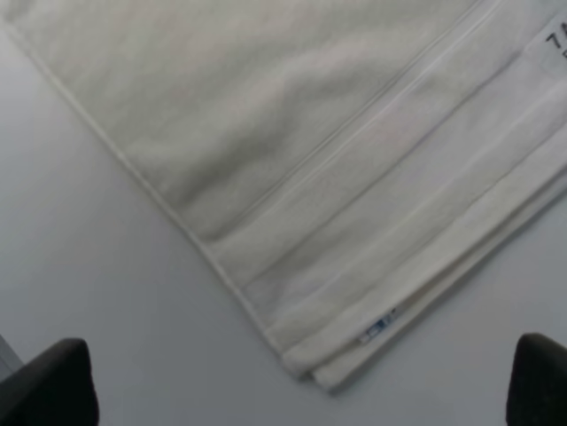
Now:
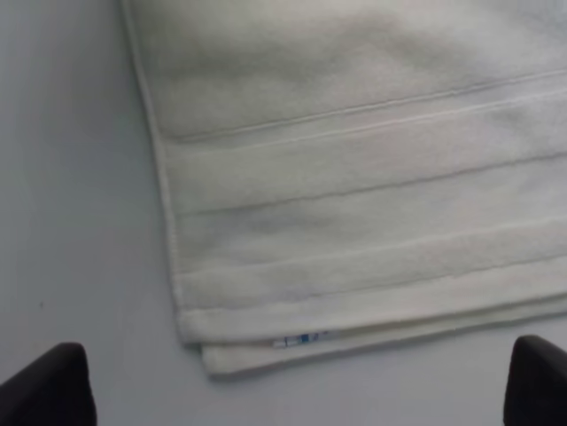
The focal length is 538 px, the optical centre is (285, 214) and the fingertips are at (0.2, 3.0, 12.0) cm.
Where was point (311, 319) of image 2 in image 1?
[377, 307]
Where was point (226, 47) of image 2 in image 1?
[212, 161]
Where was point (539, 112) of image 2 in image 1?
[445, 70]
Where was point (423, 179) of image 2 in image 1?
[395, 164]
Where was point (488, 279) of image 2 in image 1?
[487, 202]
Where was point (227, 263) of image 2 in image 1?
[294, 301]
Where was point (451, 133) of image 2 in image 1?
[394, 122]
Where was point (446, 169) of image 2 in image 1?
[407, 147]
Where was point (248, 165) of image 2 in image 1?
[270, 227]
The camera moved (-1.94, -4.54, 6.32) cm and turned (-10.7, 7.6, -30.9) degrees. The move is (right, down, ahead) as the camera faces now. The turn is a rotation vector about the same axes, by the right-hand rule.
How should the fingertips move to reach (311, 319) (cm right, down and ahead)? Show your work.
Match in image 1: (377, 307)
Lens distortion: small
Corrected for the turn = (377, 307) rotated by (10.7, -7.6, 30.9) degrees = (274, 224)
Parallax in y = 224 - 319 = -95 px
Pixels from centre = 224 - 214 = 10 px
Depth = (focal length · move down - pixels from centre · move ahead) / parallax = (538 · (-4.54) - 10 · 6.32) / (-95) = (-2442.52 - 63.2) / (-95) = -2505.72 / (-95) = 26.4 cm
Right of the camera = (x - centre x) · depth / focal length = (311 - 285) · 26.4 / 538 = 1.3 cm
Down from the camera = (y - centre y) · depth / focal length = (319 - 214) · 26.4 / 538 = 5.2 cm
Offset = (right, down, depth) - fingertips = (1.3, 5.2, 26.4) - (0.2, 3.0, 12.0) = (1.1, 2.2, 14.4) cm
Would closing now pinch that exact spot? no
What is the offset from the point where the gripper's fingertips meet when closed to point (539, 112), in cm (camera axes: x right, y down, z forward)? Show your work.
Match in image 1: (445, 70)
Lens distortion: small
Corrected for the turn = (445, 70) rotated by (10.7, -7.6, 30.9) degrees = (457, 57)
Parallax in x = 457 - 539 = -82 px
Pixels from centre = 457 - 285 = 172 px
Depth = (focal length · move right - pixels from centre · move ahead) / parallax = (538 · (-1.94) - 172 · 6.32) / (-82) = (-1043.72 - 1087.04) / (-82) = -2130.76 / (-82) = 26.0 cm
Right of the camera ≈ 12.1 cm
Down from the camera ≈ -4.9 cm
Offset = (right, down, depth) - fingertips = (12.1, -4.9, 26.0) - (0.2, 3.0, 12.0) = (11.9, -7.9, 14.0) cm
Would closing now pinch that exact spot? no
